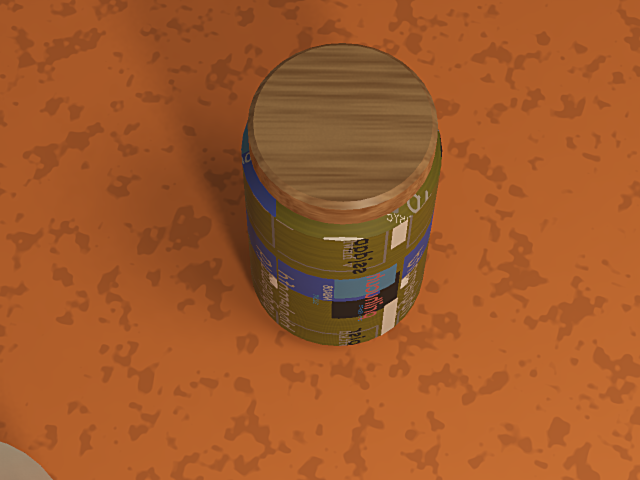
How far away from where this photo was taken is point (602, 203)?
2.162ft

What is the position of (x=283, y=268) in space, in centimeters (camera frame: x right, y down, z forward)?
(-1.3, 1.0, 57.4)

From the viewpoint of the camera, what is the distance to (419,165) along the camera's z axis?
526 mm

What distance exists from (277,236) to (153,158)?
0.132 metres

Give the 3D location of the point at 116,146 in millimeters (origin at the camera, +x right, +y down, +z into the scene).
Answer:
(-86, -39, 669)

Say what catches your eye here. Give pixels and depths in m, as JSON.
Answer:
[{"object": "jar", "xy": [340, 191], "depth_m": 0.522}]

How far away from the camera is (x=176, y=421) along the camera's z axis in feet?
2.026

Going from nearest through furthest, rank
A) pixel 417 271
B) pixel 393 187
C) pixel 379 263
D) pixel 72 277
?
1. pixel 393 187
2. pixel 379 263
3. pixel 417 271
4. pixel 72 277

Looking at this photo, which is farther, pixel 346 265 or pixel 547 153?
pixel 547 153

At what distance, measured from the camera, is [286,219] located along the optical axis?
21.18 inches

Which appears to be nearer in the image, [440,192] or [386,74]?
[386,74]

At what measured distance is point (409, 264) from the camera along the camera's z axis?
581mm

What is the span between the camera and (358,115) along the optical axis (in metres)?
0.534

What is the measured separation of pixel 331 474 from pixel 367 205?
0.135 m

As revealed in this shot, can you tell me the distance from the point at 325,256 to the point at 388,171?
43 mm

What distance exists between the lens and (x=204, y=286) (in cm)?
64.2

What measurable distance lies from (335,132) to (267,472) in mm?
150

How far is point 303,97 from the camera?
0.537 m
